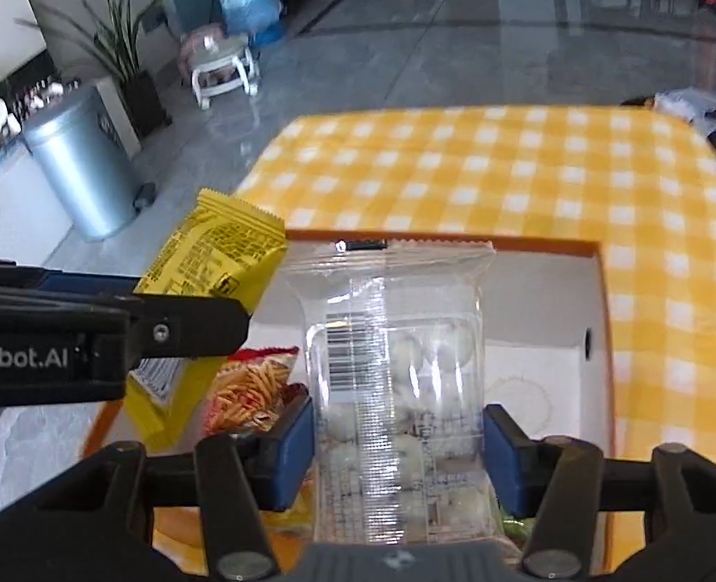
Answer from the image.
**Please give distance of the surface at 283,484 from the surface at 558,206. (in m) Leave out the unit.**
0.482

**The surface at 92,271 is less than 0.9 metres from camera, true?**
No.

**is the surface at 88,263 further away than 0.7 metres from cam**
Yes.

